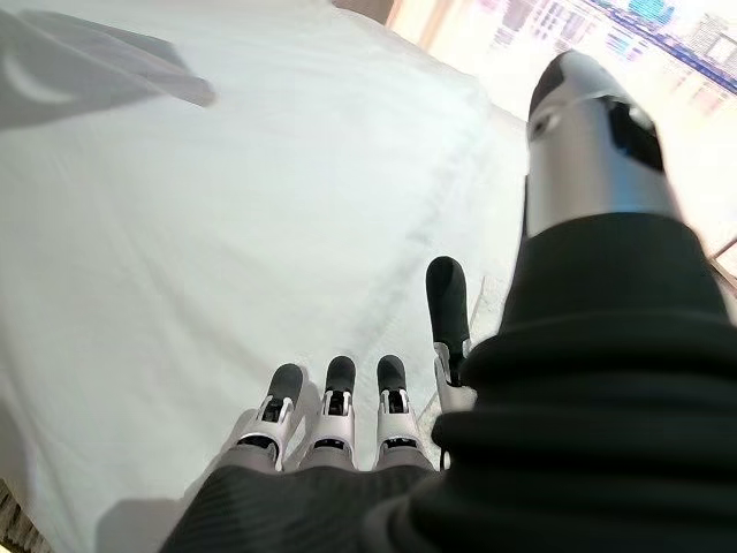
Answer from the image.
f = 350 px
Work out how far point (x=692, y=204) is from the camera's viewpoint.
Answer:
93.9 inches
